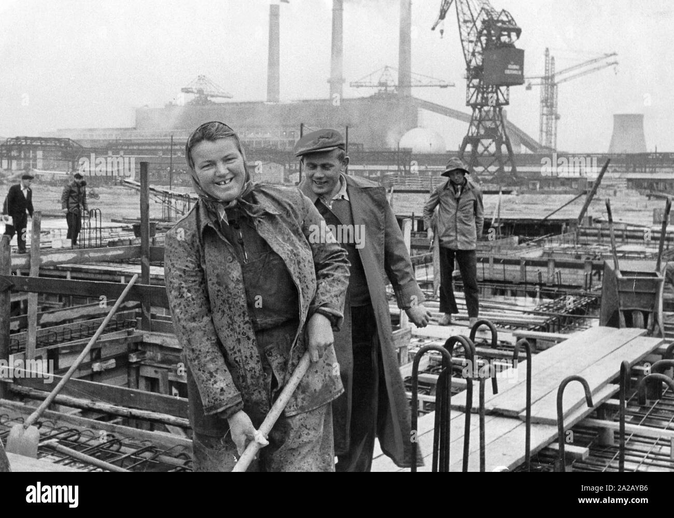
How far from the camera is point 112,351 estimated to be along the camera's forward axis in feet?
30.7

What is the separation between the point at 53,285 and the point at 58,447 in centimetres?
123

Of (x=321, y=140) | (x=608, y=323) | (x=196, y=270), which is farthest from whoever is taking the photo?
(x=608, y=323)

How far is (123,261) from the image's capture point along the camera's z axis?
1622cm

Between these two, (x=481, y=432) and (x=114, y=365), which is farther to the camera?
(x=114, y=365)

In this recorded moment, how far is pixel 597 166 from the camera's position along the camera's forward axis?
56.5 meters

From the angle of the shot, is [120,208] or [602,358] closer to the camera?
[602,358]

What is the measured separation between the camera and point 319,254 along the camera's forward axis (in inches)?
103

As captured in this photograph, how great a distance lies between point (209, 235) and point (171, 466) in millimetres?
3913

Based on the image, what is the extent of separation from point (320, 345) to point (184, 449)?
384cm

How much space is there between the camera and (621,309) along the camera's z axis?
742 centimetres

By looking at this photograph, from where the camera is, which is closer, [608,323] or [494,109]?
[608,323]

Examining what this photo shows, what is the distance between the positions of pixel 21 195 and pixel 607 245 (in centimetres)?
1252

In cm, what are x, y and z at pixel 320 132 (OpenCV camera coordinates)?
(-7, -54, 333)

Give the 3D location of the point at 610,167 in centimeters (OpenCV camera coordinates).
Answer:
(2053, -691, 5812)

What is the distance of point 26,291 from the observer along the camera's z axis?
6160mm

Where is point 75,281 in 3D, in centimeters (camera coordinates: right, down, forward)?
(-186, 16, 552)

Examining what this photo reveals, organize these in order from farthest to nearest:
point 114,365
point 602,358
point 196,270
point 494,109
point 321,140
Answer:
point 494,109 → point 114,365 → point 602,358 → point 321,140 → point 196,270

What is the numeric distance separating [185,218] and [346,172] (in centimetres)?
150

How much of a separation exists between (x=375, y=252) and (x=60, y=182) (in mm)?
47660

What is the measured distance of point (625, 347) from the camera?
646 cm

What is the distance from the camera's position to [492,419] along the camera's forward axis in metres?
4.66

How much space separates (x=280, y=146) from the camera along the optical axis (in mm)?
65812
